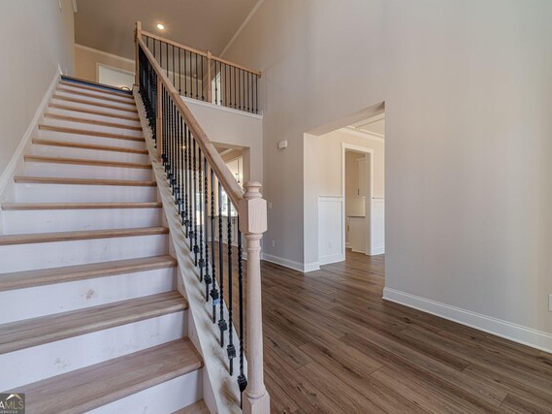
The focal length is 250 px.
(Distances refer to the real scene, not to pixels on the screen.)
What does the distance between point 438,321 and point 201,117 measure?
4073 mm

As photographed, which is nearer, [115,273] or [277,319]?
[115,273]

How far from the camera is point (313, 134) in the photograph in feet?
12.5

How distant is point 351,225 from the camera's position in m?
5.83

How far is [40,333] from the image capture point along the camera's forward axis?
99 centimetres

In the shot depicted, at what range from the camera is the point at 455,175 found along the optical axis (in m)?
2.22

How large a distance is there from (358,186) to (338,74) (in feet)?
12.0

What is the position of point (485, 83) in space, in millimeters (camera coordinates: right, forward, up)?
(1704, 2035, 1002)

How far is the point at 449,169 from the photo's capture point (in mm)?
2252

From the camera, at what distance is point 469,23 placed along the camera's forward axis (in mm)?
2112

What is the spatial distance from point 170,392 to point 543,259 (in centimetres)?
250

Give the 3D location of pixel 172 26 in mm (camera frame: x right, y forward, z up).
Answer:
(-2284, 5431, 3967)

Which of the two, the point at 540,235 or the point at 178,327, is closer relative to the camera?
the point at 178,327

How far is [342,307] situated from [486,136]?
1958 millimetres

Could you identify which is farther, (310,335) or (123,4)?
(123,4)

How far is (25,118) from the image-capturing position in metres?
1.94

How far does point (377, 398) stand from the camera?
134 cm

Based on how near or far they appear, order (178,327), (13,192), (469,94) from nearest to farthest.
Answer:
1. (178,327)
2. (13,192)
3. (469,94)

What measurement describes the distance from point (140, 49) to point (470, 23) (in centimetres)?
395

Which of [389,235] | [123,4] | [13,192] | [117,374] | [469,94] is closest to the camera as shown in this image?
[117,374]

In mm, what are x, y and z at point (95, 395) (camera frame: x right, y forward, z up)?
(-665, 906, -693)

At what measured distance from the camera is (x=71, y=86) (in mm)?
3411

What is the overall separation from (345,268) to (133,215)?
3.33m
